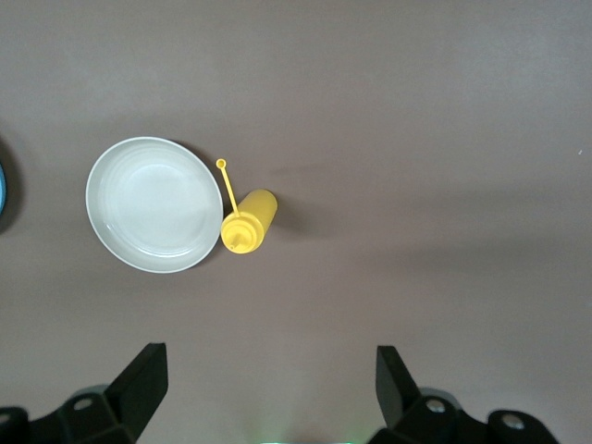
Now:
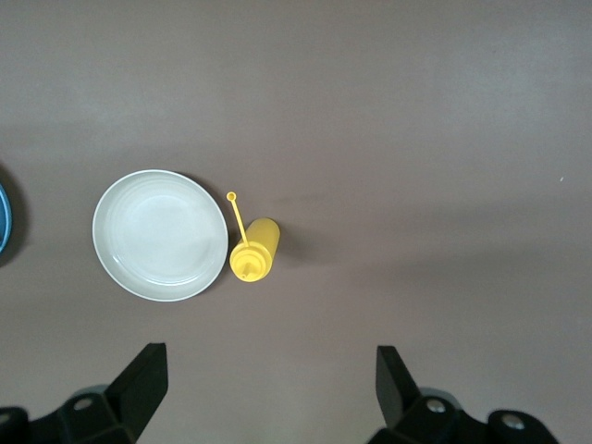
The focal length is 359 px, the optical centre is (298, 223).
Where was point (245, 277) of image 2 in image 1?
[234, 248]
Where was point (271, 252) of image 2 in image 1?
[264, 224]
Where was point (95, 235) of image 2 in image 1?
[89, 203]
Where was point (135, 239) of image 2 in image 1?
[129, 209]
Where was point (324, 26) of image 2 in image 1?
out of view
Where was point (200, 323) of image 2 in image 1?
[196, 296]
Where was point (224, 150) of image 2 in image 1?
[219, 117]
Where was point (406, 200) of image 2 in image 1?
[410, 172]
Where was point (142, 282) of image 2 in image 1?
[137, 253]
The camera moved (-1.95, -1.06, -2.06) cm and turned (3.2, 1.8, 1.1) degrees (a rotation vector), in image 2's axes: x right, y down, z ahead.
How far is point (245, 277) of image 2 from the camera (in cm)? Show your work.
Same point in image 1: (234, 248)
Lens distortion: small
Corrected for the turn = (234, 248) rotated by (-3.2, -1.8, -1.1) degrees = (223, 270)
Parallax in x = 223 - 245 = -22 px
Pixels from centre = 223 - 298 = -75 px
Depth = (focal length * move right - pixels from centre * move ahead) / parallax = (359 * (-1.95) - (-75) * (-2.06)) / (-22) = (-700.05 - 154.5) / (-22) = -854.55 / (-22) = 38.8 cm
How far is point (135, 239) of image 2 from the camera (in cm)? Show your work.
Same point in image 1: (129, 209)
Lens distortion: small
Corrected for the turn = (129, 209) rotated by (-3.2, -1.8, -1.1) degrees = (115, 232)
Parallax in x = 115 - 135 = -20 px
Pixels from centre = 115 - 298 = -183 px
Depth = (focal length * move right - pixels from centre * move ahead) / parallax = (359 * (-1.95) - (-183) * (-2.06)) / (-20) = (-700.05 - 376.98) / (-20) = -1077.03 / (-20) = 53.9 cm
